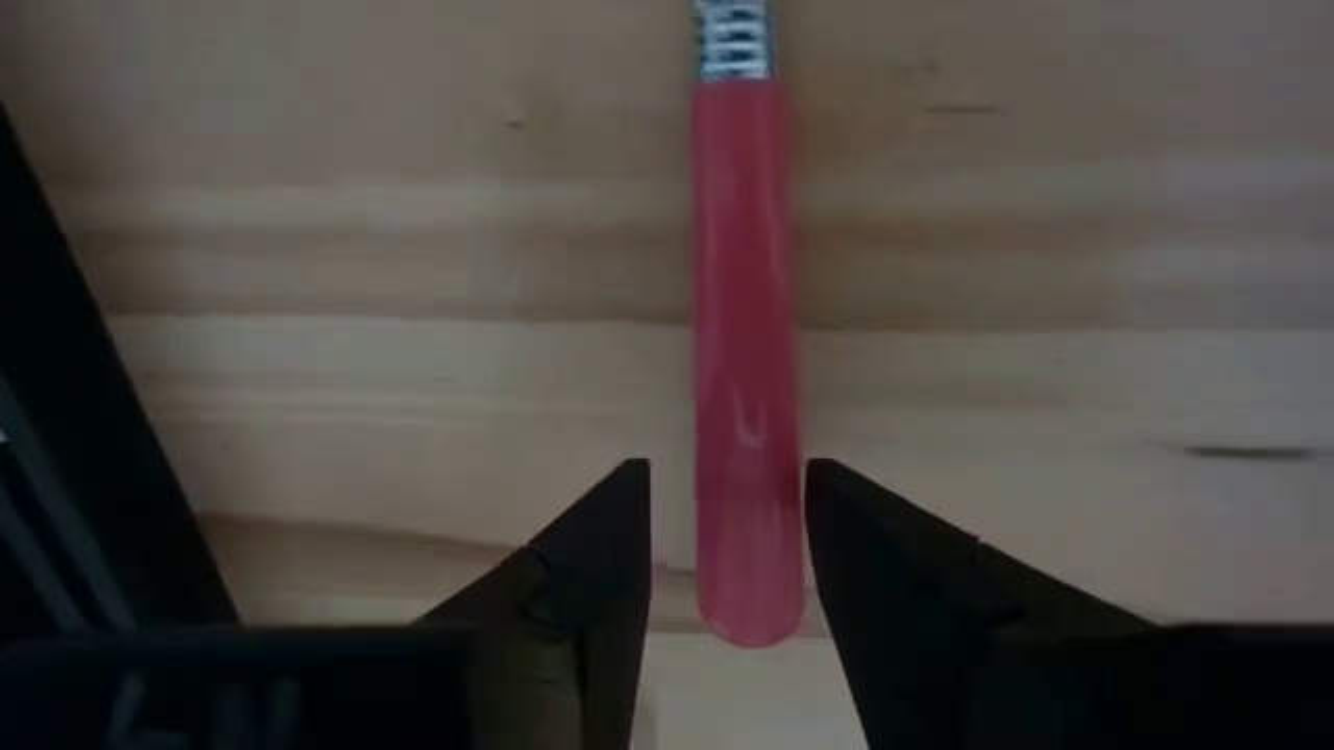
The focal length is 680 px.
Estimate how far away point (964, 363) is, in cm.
10.9
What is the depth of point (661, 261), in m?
0.11
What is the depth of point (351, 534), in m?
0.14
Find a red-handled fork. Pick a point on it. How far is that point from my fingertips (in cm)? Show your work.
Where the fingertips would meet: at (734, 499), depth ~ 11.0 cm
Red-handled fork: at (745, 376), depth ~ 10.0 cm
Ahead = object depth - fingertip depth = 10.0 - 11.0 = -1.0 cm
Right of the fingertips ~ 0.1 cm
Down from the fingertips ~ -2.0 cm
Straight-line distance = sqrt(ahead**2 + right**2 + down**2) = sqrt((-1.0)**2 + 0.1**2 + (-2.0)**2) = 2.2 cm
